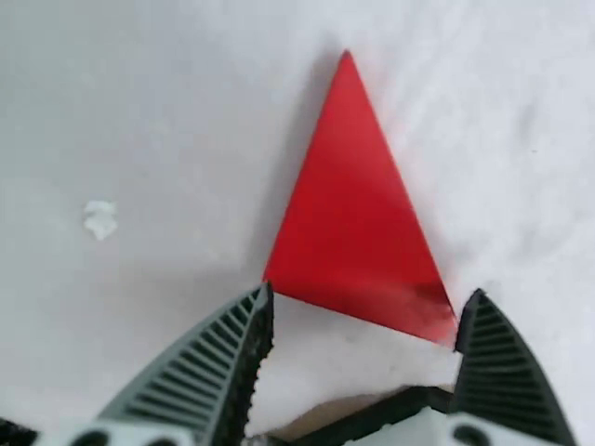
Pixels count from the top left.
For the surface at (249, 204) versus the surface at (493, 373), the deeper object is the surface at (249, 204).
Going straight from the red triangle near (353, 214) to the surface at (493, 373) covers 4.9 centimeters.
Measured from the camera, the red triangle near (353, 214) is 11.3 centimeters away.
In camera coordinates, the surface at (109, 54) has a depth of 10.6 centimeters.
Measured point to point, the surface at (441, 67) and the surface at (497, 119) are 2.1 centimeters apart.
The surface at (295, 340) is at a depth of 14.0 centimeters.
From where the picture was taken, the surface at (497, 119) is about 11.0 centimeters away.
